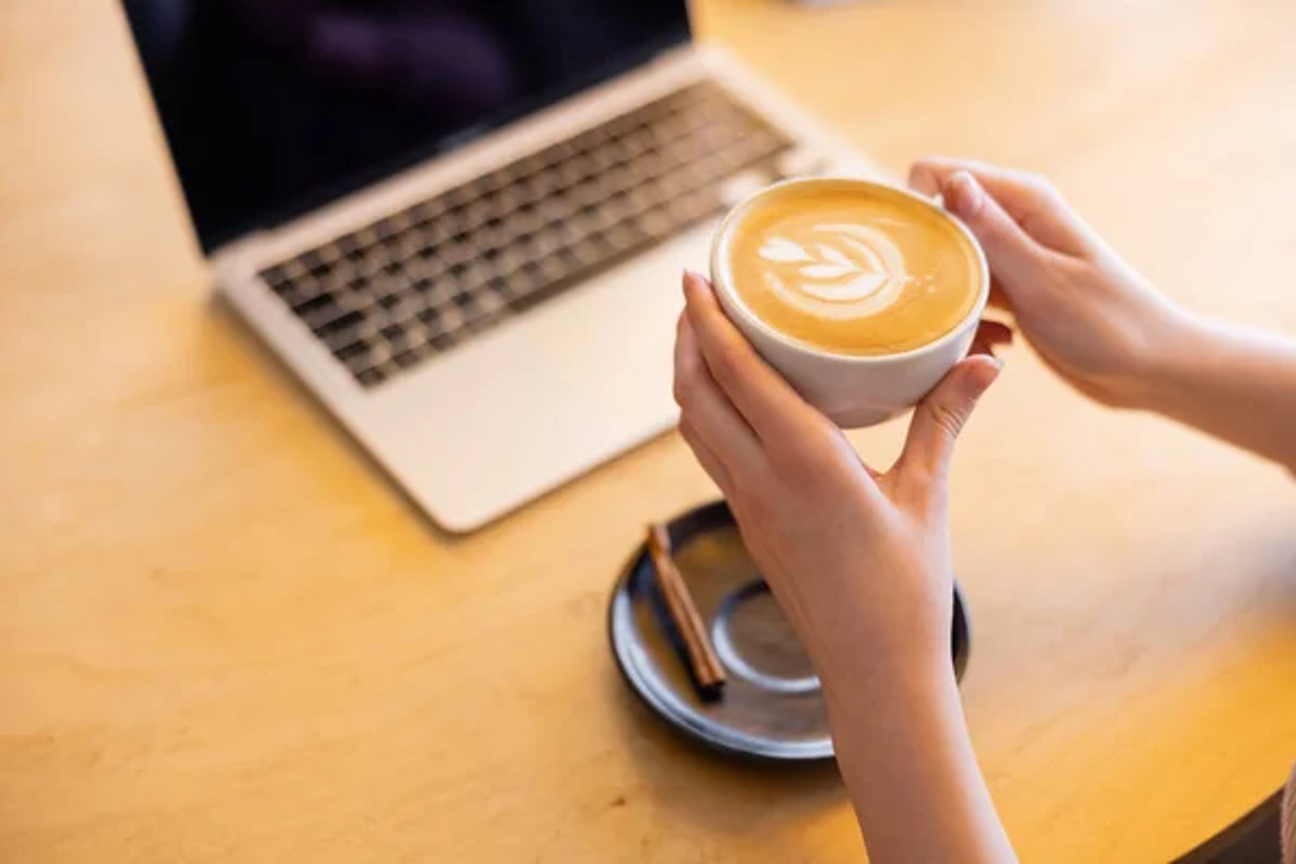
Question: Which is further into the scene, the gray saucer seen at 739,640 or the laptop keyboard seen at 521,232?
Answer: It would be the laptop keyboard.

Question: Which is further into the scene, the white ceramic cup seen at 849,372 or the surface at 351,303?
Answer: It would be the surface at 351,303.

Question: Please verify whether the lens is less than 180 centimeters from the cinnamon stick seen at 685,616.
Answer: yep

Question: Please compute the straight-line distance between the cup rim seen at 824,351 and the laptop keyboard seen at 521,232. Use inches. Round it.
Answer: About 11 inches.

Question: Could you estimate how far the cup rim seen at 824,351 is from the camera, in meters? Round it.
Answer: Somewhere near 0.76 meters.

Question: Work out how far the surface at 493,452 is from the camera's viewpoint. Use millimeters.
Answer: 920 millimeters from the camera.

